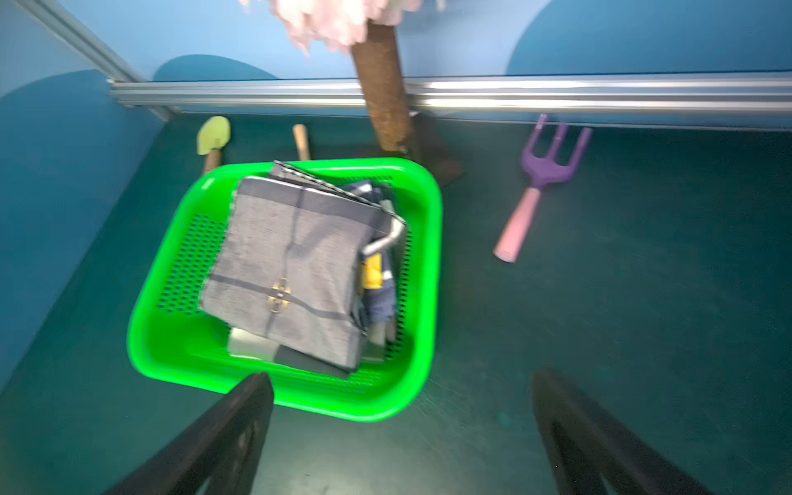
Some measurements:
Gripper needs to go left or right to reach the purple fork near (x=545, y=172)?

The purple fork near (x=545, y=172) lies to the gripper's right.

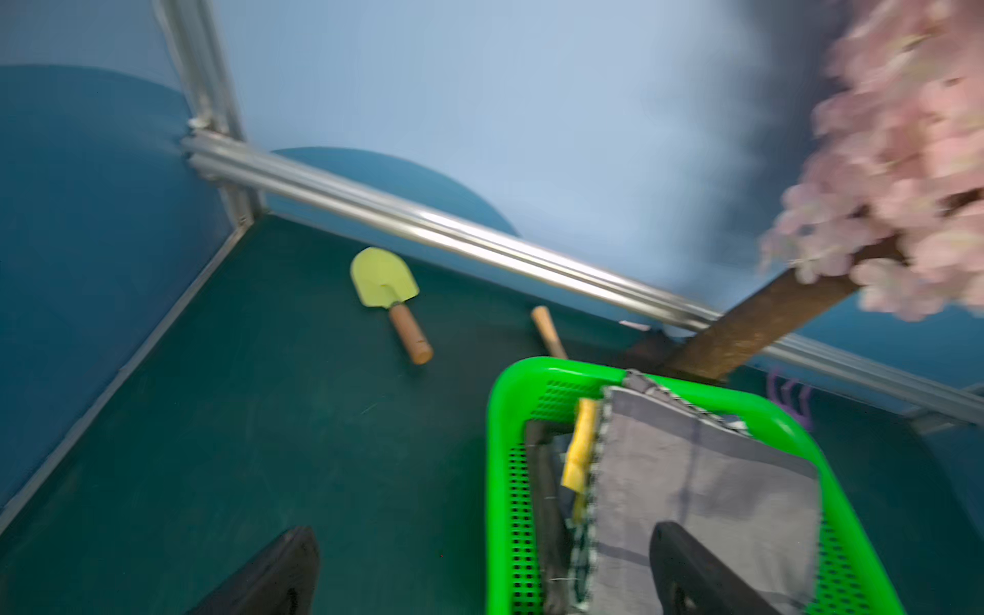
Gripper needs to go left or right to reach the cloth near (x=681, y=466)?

The cloth near (x=681, y=466) lies to the gripper's right.

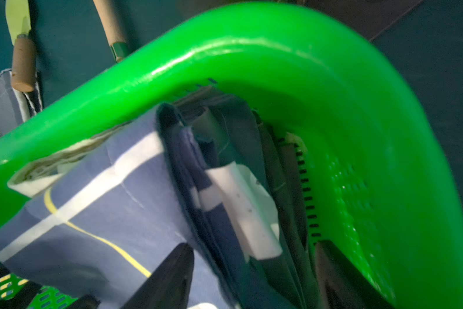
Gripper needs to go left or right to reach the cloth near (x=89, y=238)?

The cloth near (x=89, y=238) lies to the gripper's left.

